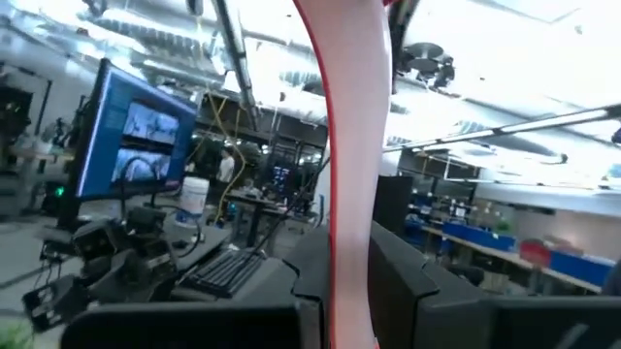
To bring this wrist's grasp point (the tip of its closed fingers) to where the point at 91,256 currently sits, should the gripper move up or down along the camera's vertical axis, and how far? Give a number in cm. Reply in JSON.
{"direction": "down", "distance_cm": 8.9}

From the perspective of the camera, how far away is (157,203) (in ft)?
4.371

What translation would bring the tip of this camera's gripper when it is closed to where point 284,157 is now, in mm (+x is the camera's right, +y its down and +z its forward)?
(-441, -330, 4691)

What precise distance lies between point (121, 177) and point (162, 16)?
342.8 centimetres

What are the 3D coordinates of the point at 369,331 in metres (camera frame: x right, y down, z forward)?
(0.017, 0.047, 0.095)

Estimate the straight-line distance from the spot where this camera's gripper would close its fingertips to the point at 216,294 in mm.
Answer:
1008

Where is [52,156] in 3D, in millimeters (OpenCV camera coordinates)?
(-3286, -270, 3926)

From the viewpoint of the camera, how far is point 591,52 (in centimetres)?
271.6

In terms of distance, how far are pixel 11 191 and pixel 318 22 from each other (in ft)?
16.318

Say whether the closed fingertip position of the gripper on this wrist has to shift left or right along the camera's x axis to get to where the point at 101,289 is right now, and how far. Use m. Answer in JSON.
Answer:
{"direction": "left", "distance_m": 0.268}

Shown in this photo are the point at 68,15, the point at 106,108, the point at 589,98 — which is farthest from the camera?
the point at 68,15

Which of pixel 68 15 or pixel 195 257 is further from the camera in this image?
pixel 68 15

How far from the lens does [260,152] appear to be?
4.765m

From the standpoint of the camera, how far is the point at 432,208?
5097mm

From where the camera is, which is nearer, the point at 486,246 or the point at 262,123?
the point at 486,246

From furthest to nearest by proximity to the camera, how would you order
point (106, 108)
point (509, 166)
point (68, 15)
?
point (509, 166) > point (68, 15) > point (106, 108)

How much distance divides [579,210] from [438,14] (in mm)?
3251

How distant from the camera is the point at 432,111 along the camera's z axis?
14.041 ft

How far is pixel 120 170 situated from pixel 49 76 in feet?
13.511

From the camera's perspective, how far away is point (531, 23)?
2.542m

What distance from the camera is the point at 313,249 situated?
0.271 feet

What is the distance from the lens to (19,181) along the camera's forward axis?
3.678 meters

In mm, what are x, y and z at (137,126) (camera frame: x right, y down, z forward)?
(-613, -179, 1088)

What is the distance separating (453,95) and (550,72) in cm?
101.9

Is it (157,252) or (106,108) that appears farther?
(106,108)

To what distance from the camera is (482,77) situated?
339.4 cm

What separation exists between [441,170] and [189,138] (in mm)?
4617
